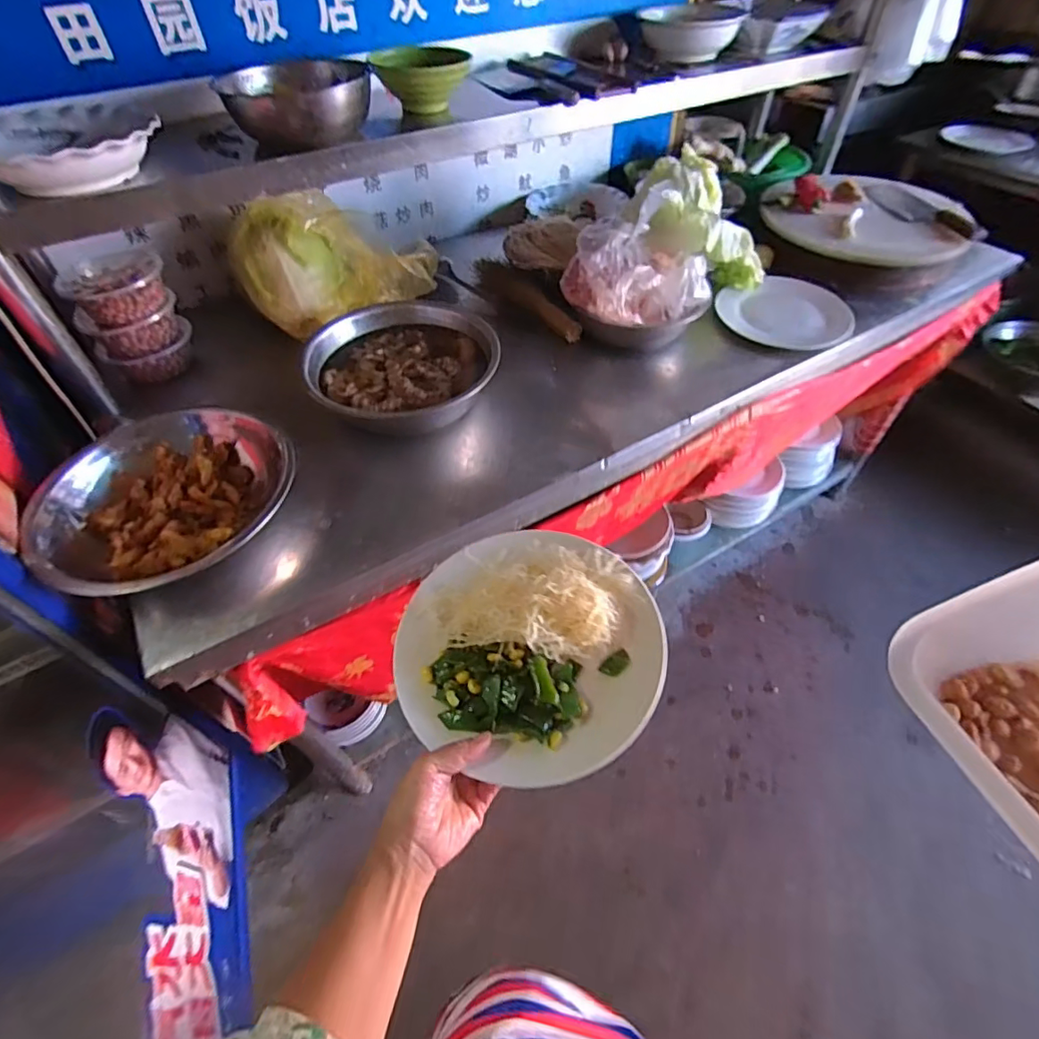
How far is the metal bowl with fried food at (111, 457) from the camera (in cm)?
70.0
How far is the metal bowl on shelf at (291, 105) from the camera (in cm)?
84.8
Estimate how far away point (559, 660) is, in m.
0.478
